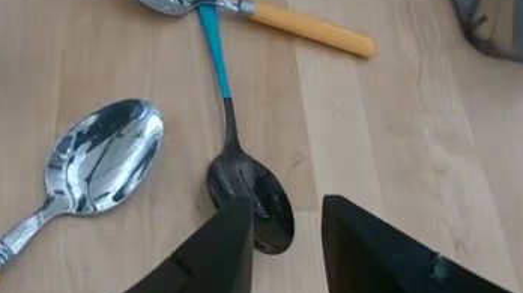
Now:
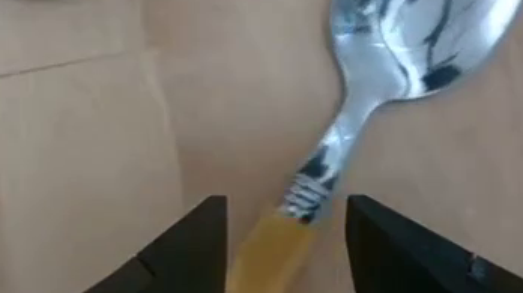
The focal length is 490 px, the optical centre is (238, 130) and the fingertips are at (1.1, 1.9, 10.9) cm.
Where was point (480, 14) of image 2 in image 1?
[118, 171]
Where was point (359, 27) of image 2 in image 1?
[57, 166]
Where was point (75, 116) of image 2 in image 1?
out of view
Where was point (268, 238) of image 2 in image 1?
out of view
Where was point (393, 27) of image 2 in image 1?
[73, 168]
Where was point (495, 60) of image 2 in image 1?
[132, 202]
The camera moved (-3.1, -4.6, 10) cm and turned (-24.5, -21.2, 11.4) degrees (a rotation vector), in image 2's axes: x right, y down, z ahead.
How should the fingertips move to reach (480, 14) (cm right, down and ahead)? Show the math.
In image 1: (118, 171)
Lens distortion: small
Corrected for the turn = (118, 171) rotated by (24.5, 21.2, -11.4) degrees = (291, -40)
Disparity in x = 291 - 480 = -189 px
Pixels from centre = 291 - 238 = 53 px
Depth = (focal length * move right - pixels from centre * move ahead) / disparity = (490 * (-3.1) - 53 * 10) / (-189) = (-1519 - 530) / (-189) = -2049 / (-189) = 10.8 cm
Right of the camera = (x - centre x) * depth / focal length = (480 - 238) * 10.8 / 490 = 5.3 cm
Down from the camera = (y - centre y) * depth / focal length = (14 - 130) * 10.8 / 490 = -2.6 cm
From the fingertips = (right, down, depth) - fingertips = (5.3, -2.6, 10.8) - (1.1, 1.9, 10.9) = (4.2, -4.5, -0.1) cm
If I closed now, would that point be between the fingertips? no
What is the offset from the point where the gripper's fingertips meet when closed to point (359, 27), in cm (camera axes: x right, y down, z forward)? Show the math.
In image 1: (57, 166)
Lens distortion: small
Corrected for the turn = (57, 166) rotated by (24.5, 21.2, -11.4) degrees = (233, -30)
Disparity in x = 233 - 359 = -126 px
Pixels from centre = 233 - 238 = -5 px
Depth = (focal length * move right - pixels from centre * move ahead) / disparity = (490 * (-3.1) - (-5) * 10) / (-126) = (-1519 - (-50)) / (-126) = -1469 / (-126) = 11.7 cm
Right of the camera = (x - centre x) * depth / focal length = (359 - 238) * 11.7 / 490 = 2.9 cm
Down from the camera = (y - centre y) * depth / focal length = (27 - 130) * 11.7 / 490 = -2.5 cm
From the fingertips = (right, down, depth) - fingertips = (2.9, -2.5, 11.7) - (1.1, 1.9, 10.9) = (1.8, -4.4, 0.8) cm
If I closed now, would that point be between the fingertips? no
